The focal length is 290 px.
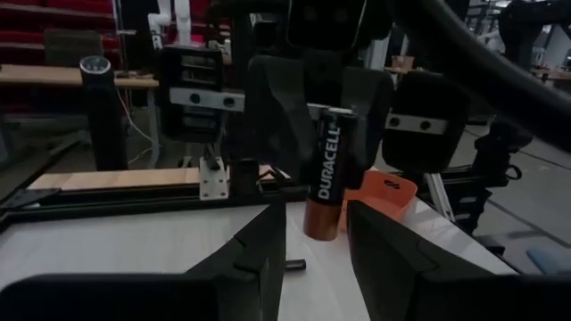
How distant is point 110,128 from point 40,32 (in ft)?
7.847

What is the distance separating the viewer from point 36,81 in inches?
83.55

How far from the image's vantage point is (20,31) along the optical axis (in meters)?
2.773

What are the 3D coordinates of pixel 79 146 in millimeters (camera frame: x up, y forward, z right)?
(166, 2871, -2083)

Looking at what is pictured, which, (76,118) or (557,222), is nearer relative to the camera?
(557,222)

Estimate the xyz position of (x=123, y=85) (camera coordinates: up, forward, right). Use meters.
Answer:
(0.617, 2.267, -1.296)

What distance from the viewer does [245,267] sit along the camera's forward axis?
0.197 feet

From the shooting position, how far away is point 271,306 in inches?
2.99

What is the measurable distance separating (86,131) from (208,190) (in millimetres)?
3194

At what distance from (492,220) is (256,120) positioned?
2.591 metres

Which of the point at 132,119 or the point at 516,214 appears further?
the point at 132,119

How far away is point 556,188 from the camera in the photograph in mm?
2794

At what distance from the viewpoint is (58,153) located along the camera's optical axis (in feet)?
8.833

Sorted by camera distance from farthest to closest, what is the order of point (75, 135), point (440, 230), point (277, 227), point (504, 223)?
point (75, 135) > point (504, 223) > point (440, 230) > point (277, 227)

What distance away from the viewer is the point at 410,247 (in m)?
0.068

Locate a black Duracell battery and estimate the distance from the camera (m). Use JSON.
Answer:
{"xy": [326, 174], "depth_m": 0.101}

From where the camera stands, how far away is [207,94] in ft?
0.558

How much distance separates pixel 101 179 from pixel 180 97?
1.684 ft
